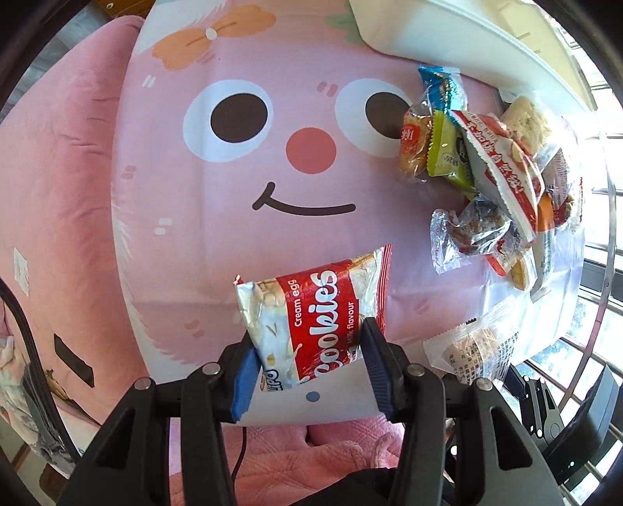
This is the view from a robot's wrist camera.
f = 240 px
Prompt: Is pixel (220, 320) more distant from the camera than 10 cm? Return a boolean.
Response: true

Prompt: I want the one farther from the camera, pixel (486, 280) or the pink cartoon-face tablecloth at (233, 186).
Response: The more distant is pixel (486, 280).

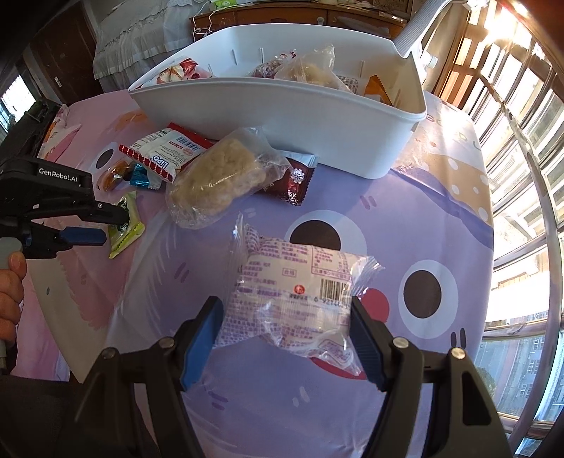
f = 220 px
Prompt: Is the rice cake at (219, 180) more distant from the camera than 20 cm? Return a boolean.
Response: false

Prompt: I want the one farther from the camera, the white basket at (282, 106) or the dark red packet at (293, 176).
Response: The more distant is the dark red packet.

